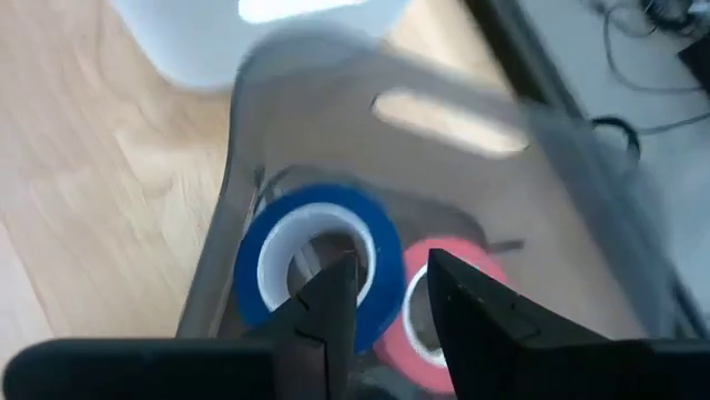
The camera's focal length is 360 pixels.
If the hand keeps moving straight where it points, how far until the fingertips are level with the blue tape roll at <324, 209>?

2.5 cm

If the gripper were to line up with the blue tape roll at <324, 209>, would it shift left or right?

left

